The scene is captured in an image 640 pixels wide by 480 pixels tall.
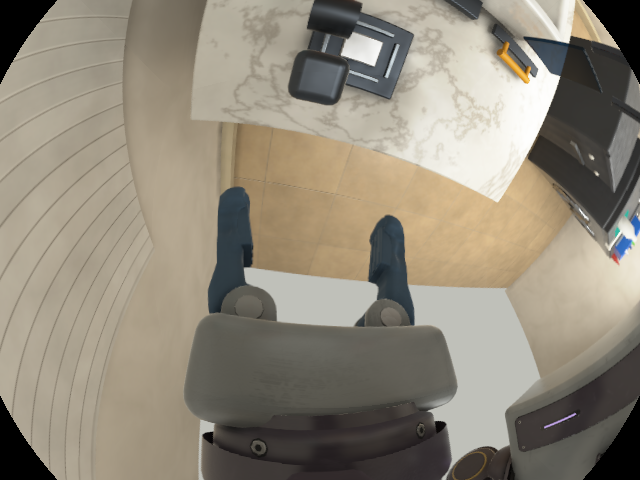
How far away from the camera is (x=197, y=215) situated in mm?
991

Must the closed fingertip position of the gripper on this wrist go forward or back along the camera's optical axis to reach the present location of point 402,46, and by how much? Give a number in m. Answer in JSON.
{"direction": "forward", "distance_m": 0.109}

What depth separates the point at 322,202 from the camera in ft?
5.009

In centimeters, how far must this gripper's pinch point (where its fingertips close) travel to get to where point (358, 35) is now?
31.4

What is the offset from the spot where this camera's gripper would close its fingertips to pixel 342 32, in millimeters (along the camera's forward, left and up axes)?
(3, -23, 169)

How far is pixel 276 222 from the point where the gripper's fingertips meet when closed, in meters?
1.551

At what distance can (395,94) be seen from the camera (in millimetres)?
311

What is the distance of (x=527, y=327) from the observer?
223.9 centimetres

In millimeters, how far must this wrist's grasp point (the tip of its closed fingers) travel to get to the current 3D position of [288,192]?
1385

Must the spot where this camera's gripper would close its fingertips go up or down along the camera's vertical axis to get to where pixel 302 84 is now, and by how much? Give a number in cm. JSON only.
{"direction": "up", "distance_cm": 7.7}

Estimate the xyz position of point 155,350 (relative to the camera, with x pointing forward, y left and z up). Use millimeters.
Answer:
(579, 637, -428)

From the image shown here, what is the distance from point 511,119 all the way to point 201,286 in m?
1.603

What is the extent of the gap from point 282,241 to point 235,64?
1.557 meters

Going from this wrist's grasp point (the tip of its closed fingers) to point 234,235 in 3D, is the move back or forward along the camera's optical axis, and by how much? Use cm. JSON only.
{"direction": "back", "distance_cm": 3.8}

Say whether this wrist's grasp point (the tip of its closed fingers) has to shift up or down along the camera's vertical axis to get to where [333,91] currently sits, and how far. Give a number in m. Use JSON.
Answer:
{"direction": "up", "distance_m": 0.075}

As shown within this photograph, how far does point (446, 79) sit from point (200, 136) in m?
0.957

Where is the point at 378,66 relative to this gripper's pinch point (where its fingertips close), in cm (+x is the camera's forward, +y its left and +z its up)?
(13.9, -9.9, 26.9)

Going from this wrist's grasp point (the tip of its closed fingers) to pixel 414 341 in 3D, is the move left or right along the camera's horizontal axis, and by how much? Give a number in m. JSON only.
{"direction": "right", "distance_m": 0.029}

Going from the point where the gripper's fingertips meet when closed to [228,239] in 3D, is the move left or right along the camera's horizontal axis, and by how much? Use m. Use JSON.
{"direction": "left", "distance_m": 0.034}

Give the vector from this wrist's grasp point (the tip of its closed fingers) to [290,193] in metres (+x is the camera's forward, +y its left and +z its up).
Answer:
(1.338, 0.202, 0.309)
